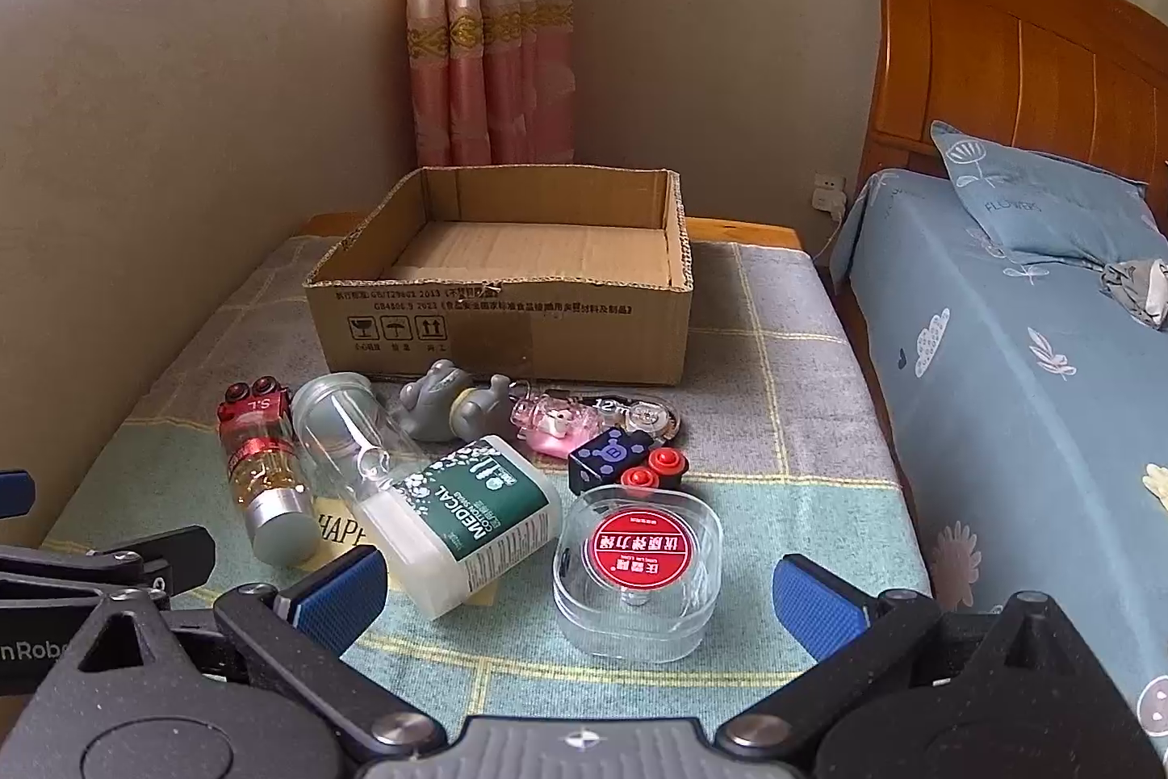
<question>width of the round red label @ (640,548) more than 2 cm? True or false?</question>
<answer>True.</answer>
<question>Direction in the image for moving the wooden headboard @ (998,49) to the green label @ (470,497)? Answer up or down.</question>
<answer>down</answer>
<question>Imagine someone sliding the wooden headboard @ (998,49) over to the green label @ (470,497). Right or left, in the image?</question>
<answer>left</answer>
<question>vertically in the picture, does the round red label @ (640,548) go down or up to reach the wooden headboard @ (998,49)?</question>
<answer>up</answer>
